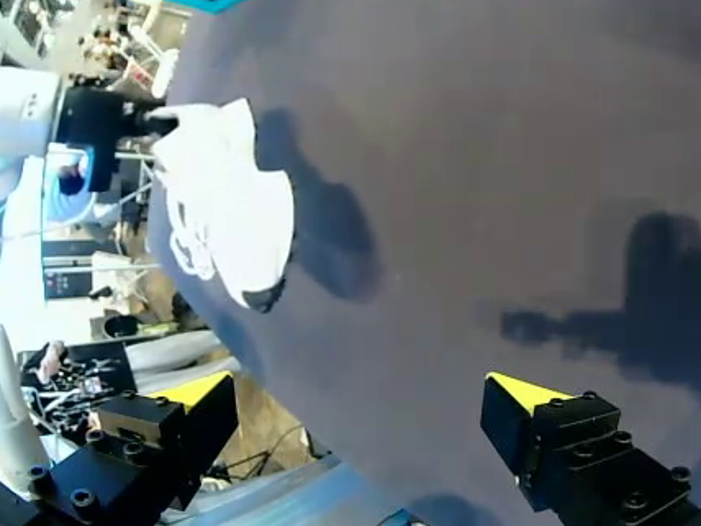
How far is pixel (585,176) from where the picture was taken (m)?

0.199 metres.

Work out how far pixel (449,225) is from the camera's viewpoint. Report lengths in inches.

I'd estimate 10.9 inches.

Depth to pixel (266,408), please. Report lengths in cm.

Estimated at 198.6 centimetres.

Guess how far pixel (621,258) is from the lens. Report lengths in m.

0.185 metres from the camera.

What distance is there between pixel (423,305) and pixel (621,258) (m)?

They're about 0.173 metres apart.

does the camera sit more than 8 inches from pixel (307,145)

yes

